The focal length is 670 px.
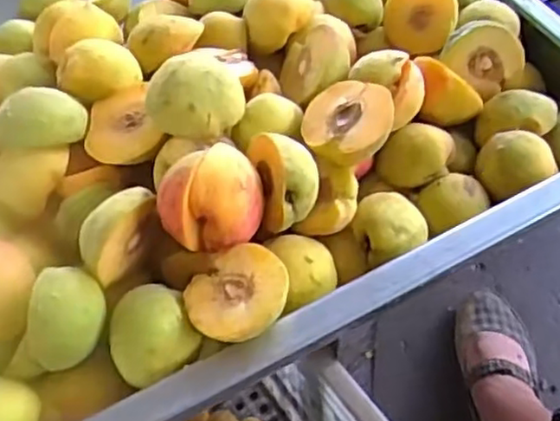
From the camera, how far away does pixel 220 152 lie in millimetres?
398

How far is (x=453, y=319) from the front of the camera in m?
0.86

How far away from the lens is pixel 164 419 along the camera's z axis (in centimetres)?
36.3

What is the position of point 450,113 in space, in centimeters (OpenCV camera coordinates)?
(12.5, -7.1, 48.3)

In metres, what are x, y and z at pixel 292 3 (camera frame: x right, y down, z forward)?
(0.010, -0.164, 0.524)

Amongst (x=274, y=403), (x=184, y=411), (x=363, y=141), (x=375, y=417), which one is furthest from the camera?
(x=274, y=403)

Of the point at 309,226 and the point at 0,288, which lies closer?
the point at 0,288

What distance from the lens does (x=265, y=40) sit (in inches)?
20.83

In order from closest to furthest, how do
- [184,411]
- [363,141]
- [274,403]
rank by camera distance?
[184,411] < [363,141] < [274,403]

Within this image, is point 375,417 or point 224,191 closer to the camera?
point 224,191

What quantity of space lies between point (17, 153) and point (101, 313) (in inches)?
5.31

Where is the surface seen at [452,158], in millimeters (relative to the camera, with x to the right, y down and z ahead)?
(124, -37, 476)

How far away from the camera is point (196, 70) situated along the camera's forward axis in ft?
1.40

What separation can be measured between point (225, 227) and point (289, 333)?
0.235 feet

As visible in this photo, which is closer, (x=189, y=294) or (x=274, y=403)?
(x=189, y=294)

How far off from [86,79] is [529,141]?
31.5 centimetres

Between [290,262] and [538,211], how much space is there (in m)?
0.17

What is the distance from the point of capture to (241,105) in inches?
17.62

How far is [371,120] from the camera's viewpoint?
427mm

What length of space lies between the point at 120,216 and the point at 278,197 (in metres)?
0.09

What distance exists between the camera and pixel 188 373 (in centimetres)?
37.3

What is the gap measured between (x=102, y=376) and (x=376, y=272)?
0.18 m

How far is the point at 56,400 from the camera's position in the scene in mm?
404
